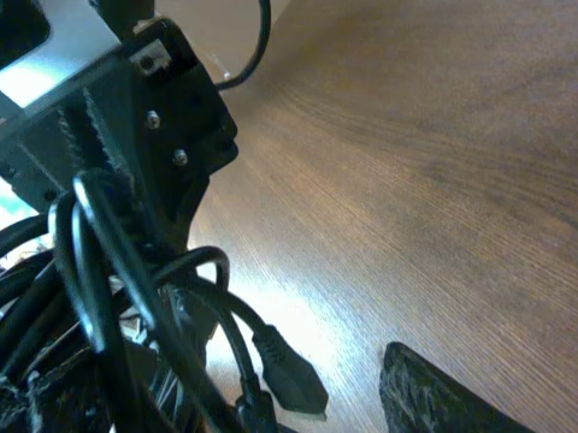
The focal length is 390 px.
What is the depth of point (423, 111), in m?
0.36
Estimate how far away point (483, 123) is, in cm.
30.0
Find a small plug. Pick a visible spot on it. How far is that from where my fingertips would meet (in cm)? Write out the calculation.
Where the fingertips would meet: pixel (253, 358), depth ~ 9.5 cm
Small plug: pixel (290, 377), depth ~ 15.0 cm
Forward = object depth - fingertip depth = 15.0 - 9.5 = 5.5 cm
Right of the fingertips ~ 1.4 cm
Down from the fingertips ~ 2.7 cm
Distance = sqrt(forward**2 + right**2 + down**2) = sqrt(5.5**2 + 1.4**2 + 2.7**2) = 6.3 cm
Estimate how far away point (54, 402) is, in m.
0.07
